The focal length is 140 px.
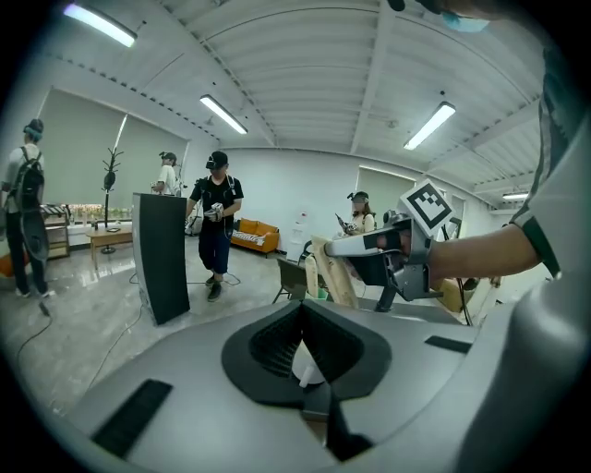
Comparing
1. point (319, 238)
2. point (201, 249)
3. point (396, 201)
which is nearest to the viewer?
point (319, 238)

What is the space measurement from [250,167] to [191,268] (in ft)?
9.57

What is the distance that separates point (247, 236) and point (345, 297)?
124.10 inches

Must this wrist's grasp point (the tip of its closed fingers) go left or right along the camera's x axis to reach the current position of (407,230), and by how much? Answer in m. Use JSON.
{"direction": "right", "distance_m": 0.140}

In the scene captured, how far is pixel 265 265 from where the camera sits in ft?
8.66

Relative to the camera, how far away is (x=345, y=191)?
10.480 feet

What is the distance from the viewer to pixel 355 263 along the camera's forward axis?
21.1cm

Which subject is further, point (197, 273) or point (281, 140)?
point (281, 140)

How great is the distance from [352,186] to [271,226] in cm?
221.0

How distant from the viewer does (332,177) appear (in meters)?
3.22

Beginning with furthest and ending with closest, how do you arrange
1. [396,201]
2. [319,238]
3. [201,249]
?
[396,201] > [201,249] > [319,238]

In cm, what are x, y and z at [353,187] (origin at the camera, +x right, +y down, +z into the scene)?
(134.8, -111.2, 315.8)

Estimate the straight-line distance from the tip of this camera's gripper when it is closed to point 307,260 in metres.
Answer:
0.30

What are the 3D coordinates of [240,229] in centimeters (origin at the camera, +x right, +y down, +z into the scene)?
(-148.0, -8.9, 348.6)

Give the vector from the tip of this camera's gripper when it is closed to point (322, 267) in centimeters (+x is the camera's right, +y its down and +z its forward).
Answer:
(3.2, 0.1, 10.4)

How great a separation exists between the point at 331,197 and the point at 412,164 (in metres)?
2.14

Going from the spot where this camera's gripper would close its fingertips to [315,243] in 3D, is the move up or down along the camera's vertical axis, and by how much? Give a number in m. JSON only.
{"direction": "up", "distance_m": 0.036}

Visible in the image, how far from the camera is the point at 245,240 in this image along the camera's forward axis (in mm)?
3030

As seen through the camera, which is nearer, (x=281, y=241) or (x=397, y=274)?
(x=397, y=274)

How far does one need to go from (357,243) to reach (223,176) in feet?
4.73

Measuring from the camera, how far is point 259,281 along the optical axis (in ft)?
6.63

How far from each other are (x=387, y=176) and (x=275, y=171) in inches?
112.43

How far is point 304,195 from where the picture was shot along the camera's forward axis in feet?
11.02

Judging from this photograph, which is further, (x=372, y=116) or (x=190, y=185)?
(x=190, y=185)

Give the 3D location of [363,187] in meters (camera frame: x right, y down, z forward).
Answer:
(1.613, -1.126, 3.147)

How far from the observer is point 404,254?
0.534ft

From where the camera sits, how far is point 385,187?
3.05 meters
